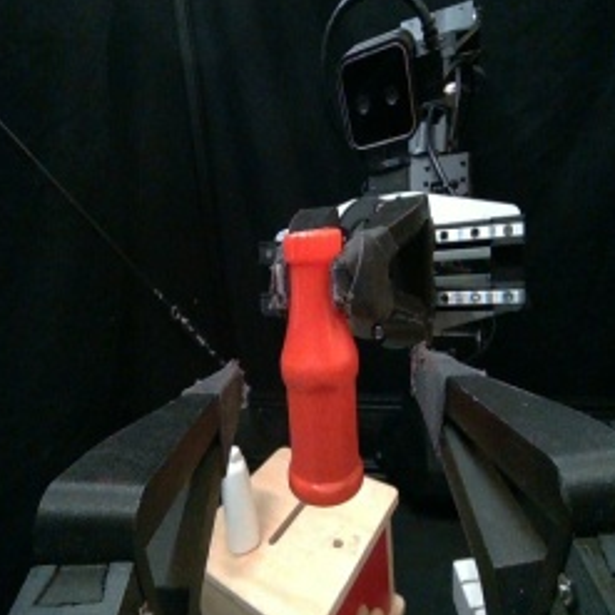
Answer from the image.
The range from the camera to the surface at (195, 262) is 658 millimeters.
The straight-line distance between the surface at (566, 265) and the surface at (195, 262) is 570 millimeters.
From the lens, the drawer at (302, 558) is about 302 millimeters away.
